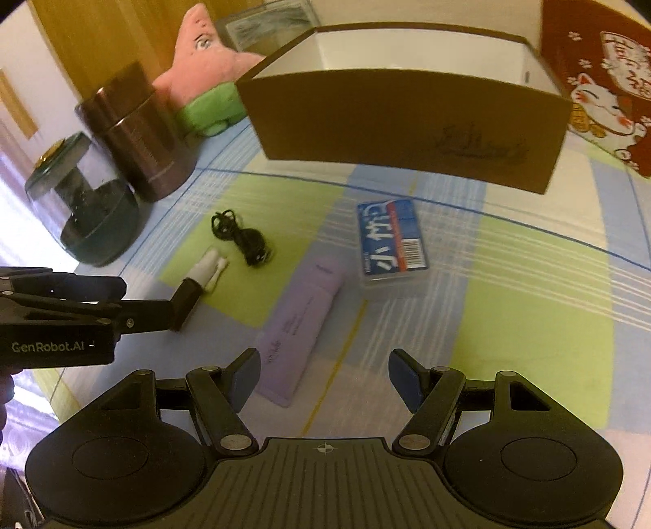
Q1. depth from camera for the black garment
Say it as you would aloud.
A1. Not in the image

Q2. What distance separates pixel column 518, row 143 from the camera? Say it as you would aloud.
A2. Nine inches

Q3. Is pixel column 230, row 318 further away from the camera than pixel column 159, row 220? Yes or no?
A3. No

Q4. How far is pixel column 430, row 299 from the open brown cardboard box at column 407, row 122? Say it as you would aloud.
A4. Seven inches

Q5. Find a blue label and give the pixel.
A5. column 391, row 240

